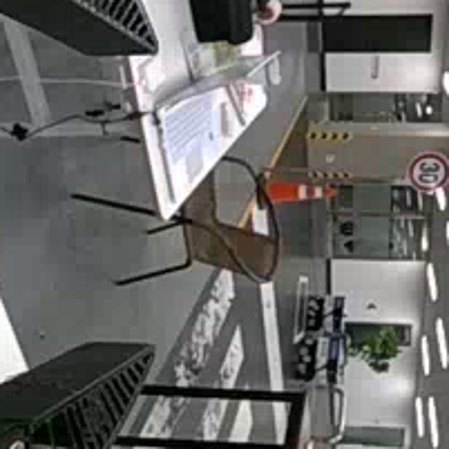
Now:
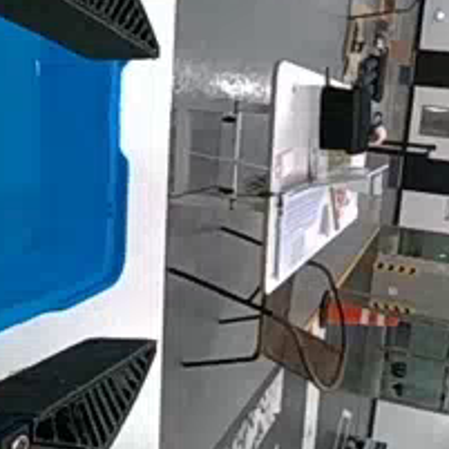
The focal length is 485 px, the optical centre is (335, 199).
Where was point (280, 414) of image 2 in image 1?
[235, 298]
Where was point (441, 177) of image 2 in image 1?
[362, 34]
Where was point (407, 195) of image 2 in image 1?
[331, 58]
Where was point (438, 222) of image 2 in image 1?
[366, 81]
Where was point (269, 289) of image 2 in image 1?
[168, 211]
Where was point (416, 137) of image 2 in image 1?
out of view
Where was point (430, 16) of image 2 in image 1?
out of view
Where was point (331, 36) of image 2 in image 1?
out of view
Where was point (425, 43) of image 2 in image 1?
out of view
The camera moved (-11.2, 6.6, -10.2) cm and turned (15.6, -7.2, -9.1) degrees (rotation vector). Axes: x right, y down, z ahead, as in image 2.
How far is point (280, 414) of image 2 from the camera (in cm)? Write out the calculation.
Match in image 1: (235, 298)
Lens distortion: small
With the camera's turn undone = (235, 298) rotated by (-15.6, 7.2, 9.1) degrees = (265, 429)
Shift in x = 265 − 280 = -15 px
Pixels from centre = 265 − 335 = -70 px
Depth = (focal length × move right − pixels from centre × move ahead) / shift = (485 × (-11.2) − (-70) × (-10.2)) / (-15) = (-5432 − 714) / (-15) = -6146 / (-15) = 409.7 cm
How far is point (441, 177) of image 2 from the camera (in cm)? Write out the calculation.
Match in image 1: (362, 34)
Lens distortion: small
With the camera's turn undone = (362, 34) rotated by (-15.6, 7.2, 9.1) degrees = (436, 181)
Shift in x = 436 − 441 = -5 px, too small to triangulate
Estimated depth ≈ 988.0 cm
